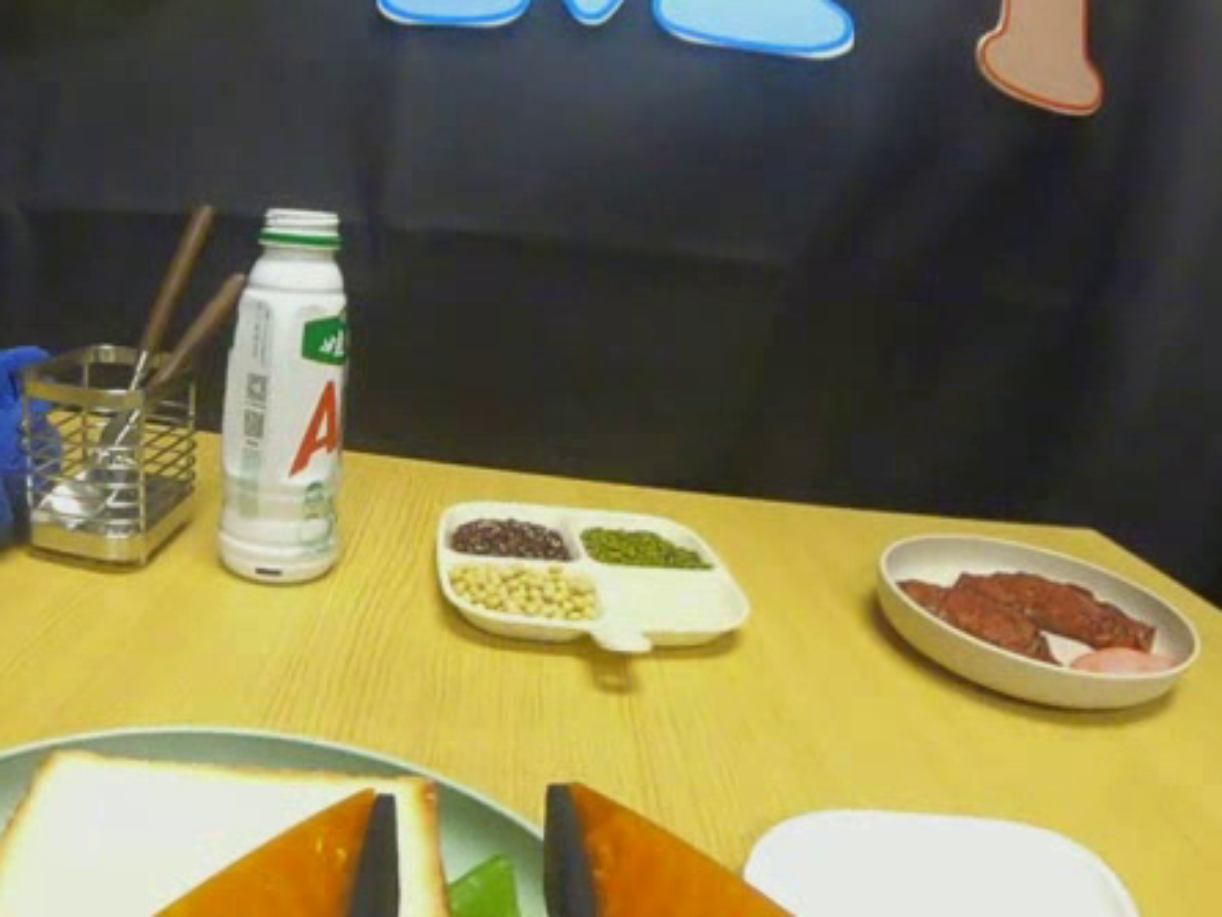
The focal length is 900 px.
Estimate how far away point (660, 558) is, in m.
0.504
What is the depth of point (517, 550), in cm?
48.8
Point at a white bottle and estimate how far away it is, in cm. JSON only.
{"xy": [292, 311], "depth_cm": 41.0}
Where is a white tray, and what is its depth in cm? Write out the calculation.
Pixel: (668, 608)
Edges: (437, 564), (746, 593)
Apparent size = sqrt((746 - 437)**2 + (593 - 564)**2) = 310 px
Physical size ~ 16.3 cm
Distance = focal length * physical size / apparent size = 900 * 16.3 / 310 = 47.3 cm
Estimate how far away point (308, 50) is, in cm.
59.8
